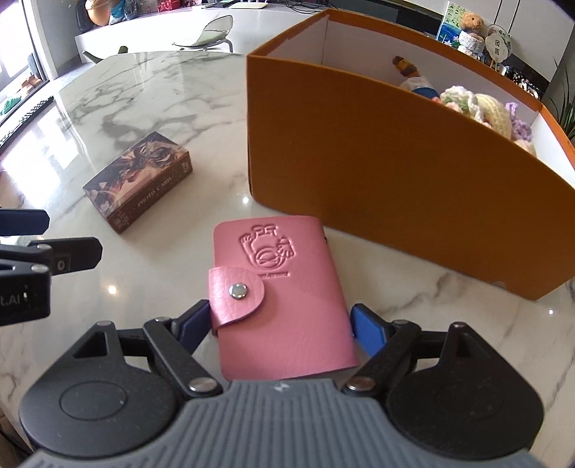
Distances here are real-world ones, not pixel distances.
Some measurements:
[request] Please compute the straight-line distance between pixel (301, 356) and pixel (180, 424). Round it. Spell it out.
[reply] three inches
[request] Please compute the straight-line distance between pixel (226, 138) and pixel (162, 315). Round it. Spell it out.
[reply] seven inches
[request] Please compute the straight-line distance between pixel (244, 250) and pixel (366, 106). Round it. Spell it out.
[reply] four inches
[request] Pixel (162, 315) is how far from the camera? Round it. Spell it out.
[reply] six inches
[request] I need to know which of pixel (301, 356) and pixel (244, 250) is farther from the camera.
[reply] pixel (244, 250)
